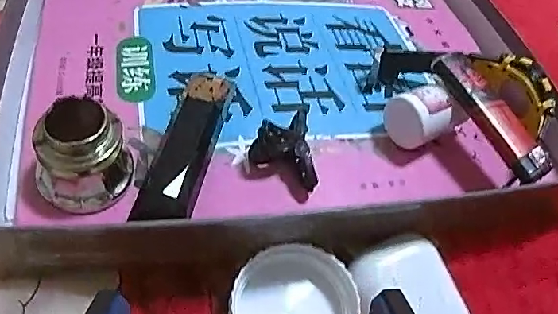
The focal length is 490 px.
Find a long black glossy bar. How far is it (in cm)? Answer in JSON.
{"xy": [180, 166], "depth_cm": 18.9}
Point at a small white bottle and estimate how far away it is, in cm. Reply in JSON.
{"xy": [414, 114], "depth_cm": 22.1}
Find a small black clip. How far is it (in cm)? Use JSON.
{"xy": [283, 154], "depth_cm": 21.2}
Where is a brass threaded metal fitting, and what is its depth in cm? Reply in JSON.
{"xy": [80, 158], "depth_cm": 17.7}
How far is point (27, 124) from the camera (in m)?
0.216
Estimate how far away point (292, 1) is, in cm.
30.3
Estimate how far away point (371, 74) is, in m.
0.262
